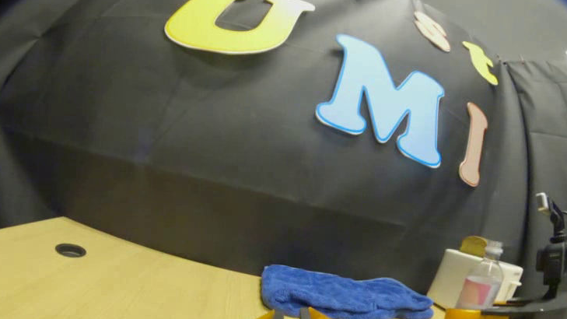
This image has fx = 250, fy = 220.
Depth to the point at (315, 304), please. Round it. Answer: 0.33 m.
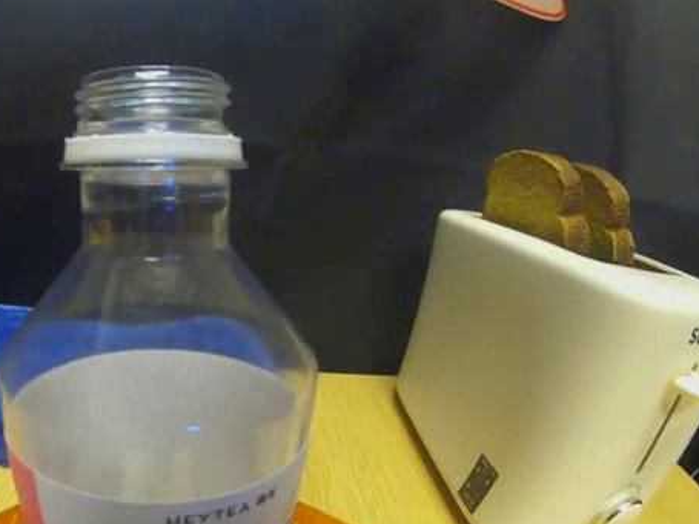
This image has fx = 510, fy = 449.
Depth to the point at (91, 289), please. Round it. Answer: 0.07 m.
